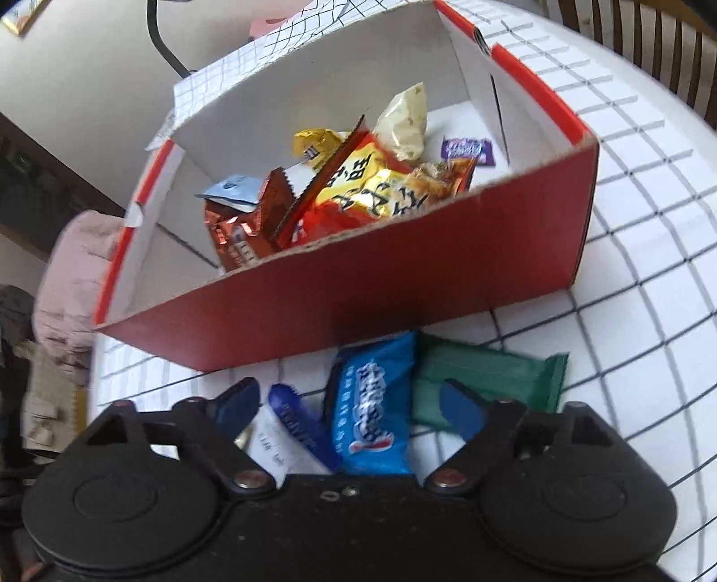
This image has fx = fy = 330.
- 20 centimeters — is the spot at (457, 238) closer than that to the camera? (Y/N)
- Y
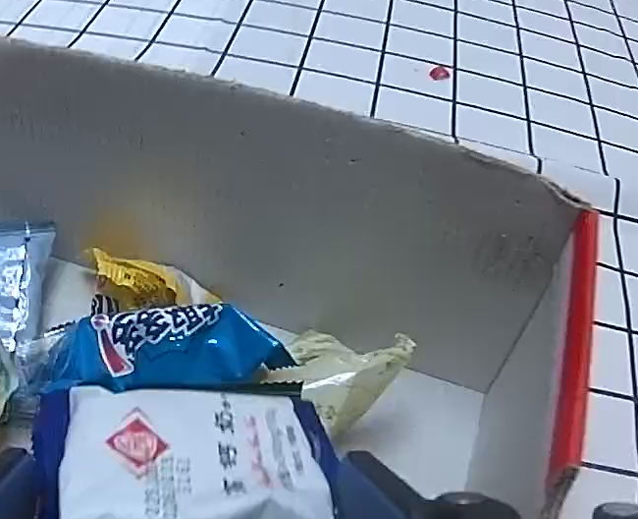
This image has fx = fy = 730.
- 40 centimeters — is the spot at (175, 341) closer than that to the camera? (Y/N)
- Y
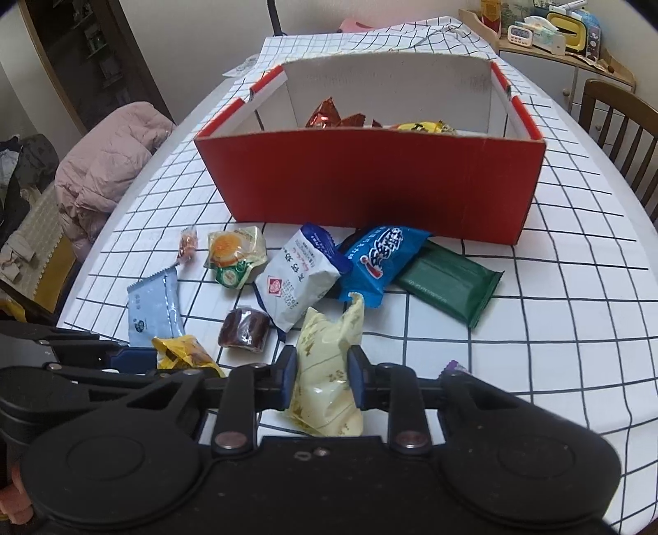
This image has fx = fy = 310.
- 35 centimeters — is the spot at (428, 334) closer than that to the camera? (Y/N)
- Y
